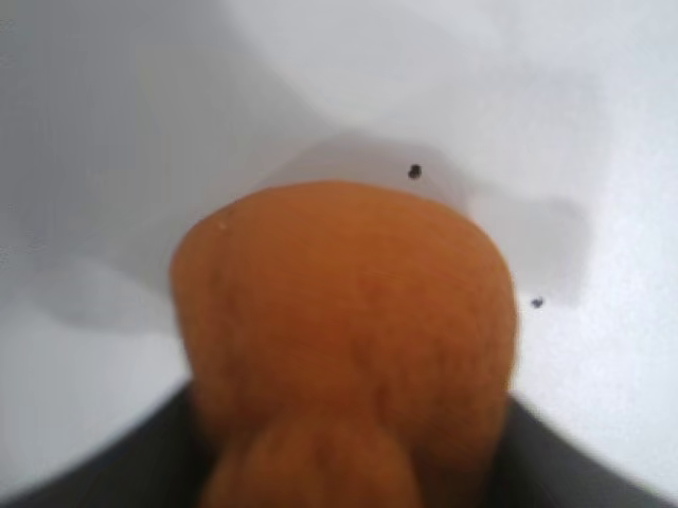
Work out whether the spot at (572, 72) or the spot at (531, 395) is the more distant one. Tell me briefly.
The spot at (531, 395) is the more distant one.
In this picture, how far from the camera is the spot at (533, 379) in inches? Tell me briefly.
Looks like 6.9 inches.
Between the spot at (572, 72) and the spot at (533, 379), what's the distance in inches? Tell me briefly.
3.7 inches or so.
